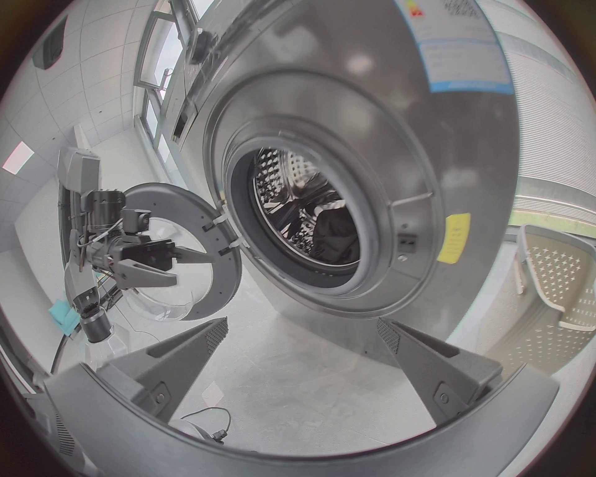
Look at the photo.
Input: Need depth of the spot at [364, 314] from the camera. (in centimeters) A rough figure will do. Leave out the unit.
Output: 28
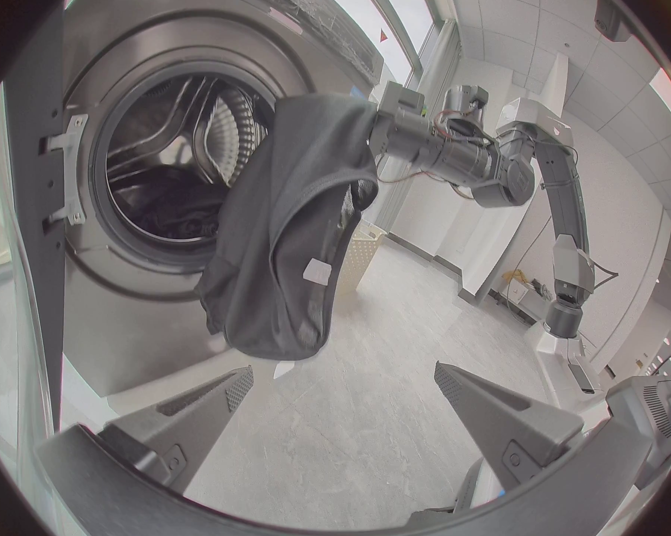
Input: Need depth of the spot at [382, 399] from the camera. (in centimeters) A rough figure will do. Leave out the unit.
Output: 51
